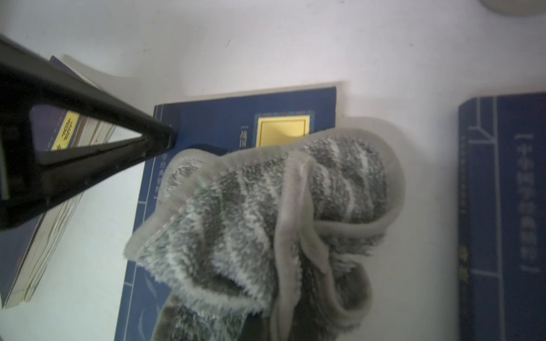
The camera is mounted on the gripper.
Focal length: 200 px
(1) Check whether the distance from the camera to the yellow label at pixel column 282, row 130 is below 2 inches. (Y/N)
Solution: N
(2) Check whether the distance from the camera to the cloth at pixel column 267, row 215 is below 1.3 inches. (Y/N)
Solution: N
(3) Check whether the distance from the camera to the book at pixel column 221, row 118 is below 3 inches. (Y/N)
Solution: N
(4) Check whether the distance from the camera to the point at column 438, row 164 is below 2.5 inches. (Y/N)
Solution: N
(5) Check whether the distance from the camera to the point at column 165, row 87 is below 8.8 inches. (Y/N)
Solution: Y
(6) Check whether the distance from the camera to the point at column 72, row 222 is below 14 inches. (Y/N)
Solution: Y
